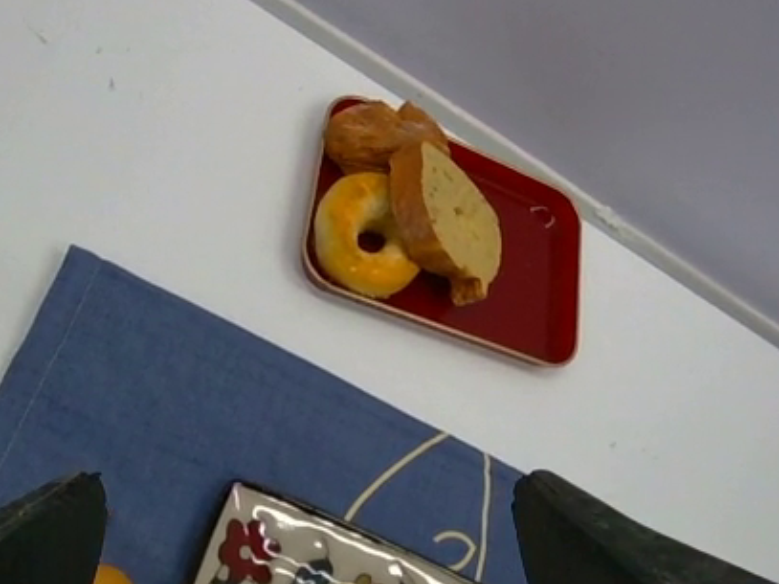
the bread at [445, 217] left-right relation to gripper	right
TCP to the bread at [445, 217] along tool axis	345 mm
